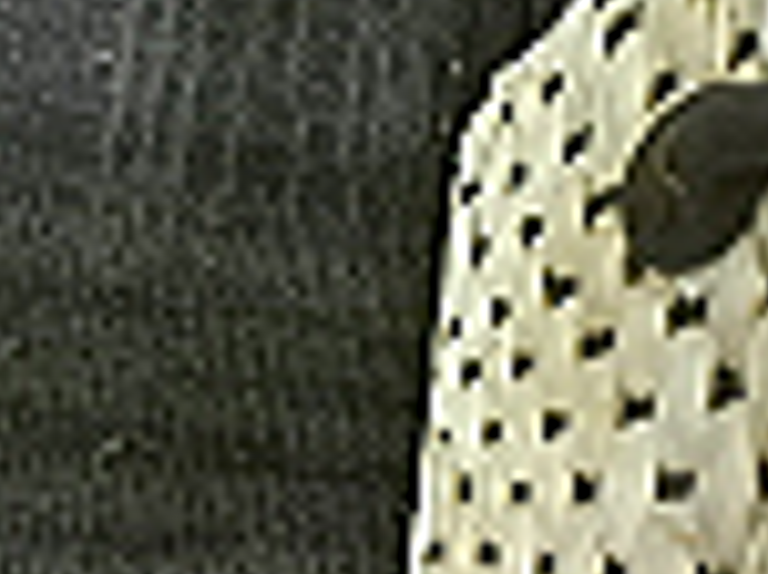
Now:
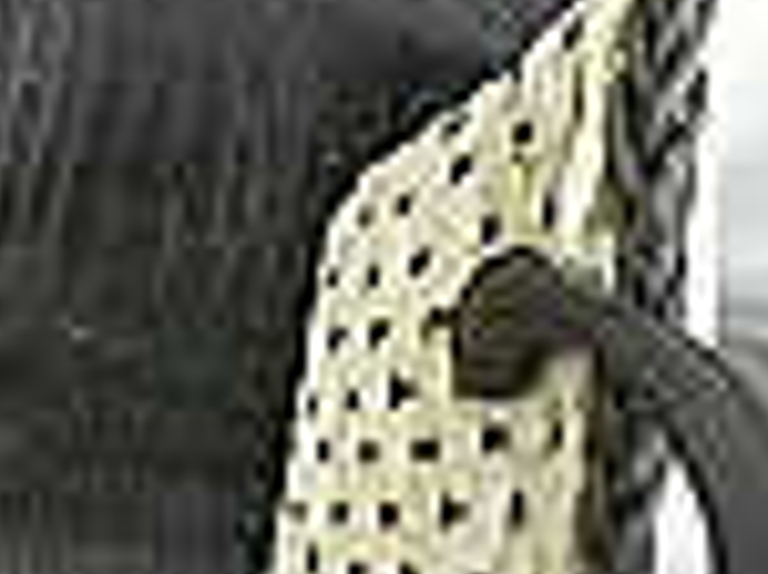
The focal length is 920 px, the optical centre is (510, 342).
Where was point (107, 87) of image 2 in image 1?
[228, 0]
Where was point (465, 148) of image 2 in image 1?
[625, 5]
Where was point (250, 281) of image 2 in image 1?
[381, 202]
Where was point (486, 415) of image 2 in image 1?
[673, 289]
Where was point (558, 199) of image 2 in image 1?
[757, 21]
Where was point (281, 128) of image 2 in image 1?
[404, 41]
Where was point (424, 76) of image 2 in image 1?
out of view
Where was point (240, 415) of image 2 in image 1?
[376, 343]
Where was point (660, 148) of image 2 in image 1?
out of view
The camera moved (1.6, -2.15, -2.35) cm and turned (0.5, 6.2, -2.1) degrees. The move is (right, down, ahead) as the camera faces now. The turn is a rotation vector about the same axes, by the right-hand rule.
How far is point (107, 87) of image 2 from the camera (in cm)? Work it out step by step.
Same point in image 1: (228, 0)
Lens distortion: small
With the camera's turn undone = (228, 0) rotated by (-0.5, -6.2, 2.1) degrees = (129, -17)
Disparity in y = -17 - 87 = -104 px
Pixels from centre = -17 - 342 = -359 px
Depth = (focal length * move down - pixels from centre * move ahead) / disparity = (920 * (-2.15) - (-359) * (-2.35)) / (-104) = (-1978 - 843.65) / (-104) = -2821.65 / (-104) = 27.1 cm
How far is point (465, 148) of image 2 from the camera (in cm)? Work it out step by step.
Same point in image 1: (625, 5)
Lens distortion: small
With the camera's turn undone = (625, 5) rotated by (-0.5, -6.2, 2.1) degrees = (537, 19)
Disparity in y = 19 - 148 = -129 px
Pixels from centre = 19 - 342 = -323 px
Depth = (focal length * move down - pixels from centre * move ahead) / disparity = (920 * (-2.15) - (-323) * (-2.35)) / (-129) = (-1978 - 759.05) / (-129) = -2737.05 / (-129) = 21.2 cm
